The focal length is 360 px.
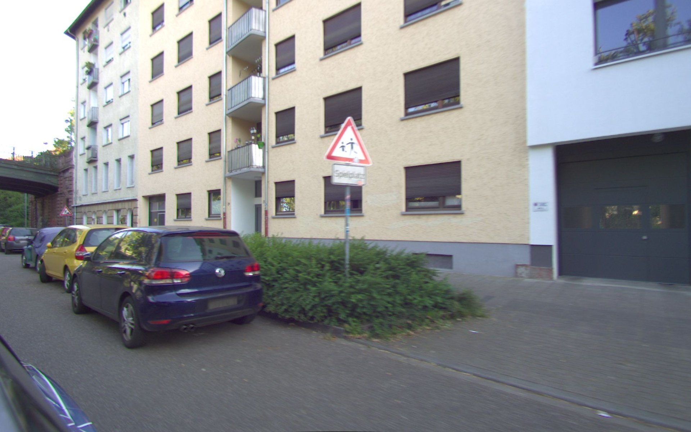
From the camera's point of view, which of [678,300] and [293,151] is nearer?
[678,300]

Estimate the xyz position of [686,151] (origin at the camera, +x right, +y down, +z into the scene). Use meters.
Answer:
(7.11, -1.26, 7.36)

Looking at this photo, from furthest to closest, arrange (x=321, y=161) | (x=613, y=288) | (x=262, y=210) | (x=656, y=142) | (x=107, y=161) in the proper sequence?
(x=107, y=161) > (x=262, y=210) > (x=321, y=161) > (x=656, y=142) > (x=613, y=288)

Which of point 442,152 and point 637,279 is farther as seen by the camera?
point 442,152

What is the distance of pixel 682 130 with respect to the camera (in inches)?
306

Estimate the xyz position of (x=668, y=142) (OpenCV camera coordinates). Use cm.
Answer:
(687, -147, 750)

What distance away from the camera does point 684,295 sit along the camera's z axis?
643 cm

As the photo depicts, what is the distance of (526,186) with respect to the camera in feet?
27.6

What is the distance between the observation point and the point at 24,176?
29929mm

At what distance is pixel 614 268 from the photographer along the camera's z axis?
809 cm

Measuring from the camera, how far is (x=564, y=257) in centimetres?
866

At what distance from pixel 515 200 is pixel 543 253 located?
1.34 meters

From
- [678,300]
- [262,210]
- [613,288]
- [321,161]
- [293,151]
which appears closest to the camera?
[678,300]

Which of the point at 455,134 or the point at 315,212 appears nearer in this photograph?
the point at 455,134

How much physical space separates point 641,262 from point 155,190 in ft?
71.2

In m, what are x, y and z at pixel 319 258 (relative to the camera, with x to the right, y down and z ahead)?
(-0.36, 0.73, 6.18)

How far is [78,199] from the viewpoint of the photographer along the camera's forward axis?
97.4ft

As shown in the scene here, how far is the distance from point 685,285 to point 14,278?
16793 millimetres

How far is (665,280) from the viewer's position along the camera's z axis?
7.54 metres

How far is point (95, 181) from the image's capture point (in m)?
27.8

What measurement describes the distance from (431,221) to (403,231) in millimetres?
896

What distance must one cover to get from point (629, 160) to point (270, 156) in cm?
1121

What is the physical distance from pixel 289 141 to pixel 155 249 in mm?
9837
